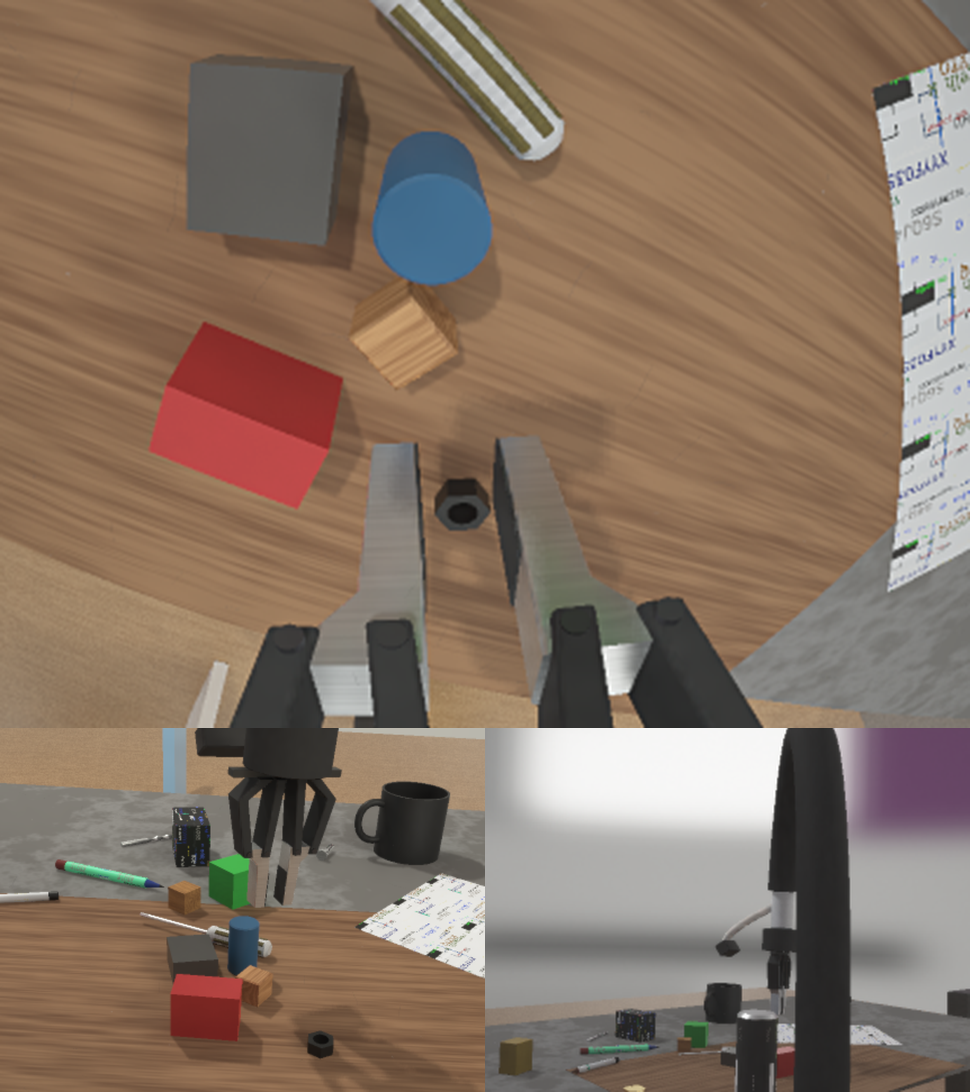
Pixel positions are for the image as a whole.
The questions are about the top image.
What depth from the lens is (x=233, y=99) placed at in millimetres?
145

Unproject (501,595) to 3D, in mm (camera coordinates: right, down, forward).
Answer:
(10, 109, 292)

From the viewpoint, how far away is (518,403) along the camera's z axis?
0.232m

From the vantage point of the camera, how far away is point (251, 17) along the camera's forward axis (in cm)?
15.4

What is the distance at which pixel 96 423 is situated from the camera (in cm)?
22.4

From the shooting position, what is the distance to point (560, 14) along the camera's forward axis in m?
0.162

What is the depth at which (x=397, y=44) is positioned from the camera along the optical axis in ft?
0.536

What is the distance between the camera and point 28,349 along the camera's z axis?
203mm

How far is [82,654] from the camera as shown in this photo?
4.490ft

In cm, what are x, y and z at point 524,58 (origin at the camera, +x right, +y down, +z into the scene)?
(1.3, -8.6, 16.8)

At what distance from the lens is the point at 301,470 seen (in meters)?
0.192

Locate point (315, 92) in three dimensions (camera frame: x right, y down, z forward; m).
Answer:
(-0.040, -0.068, 0.147)
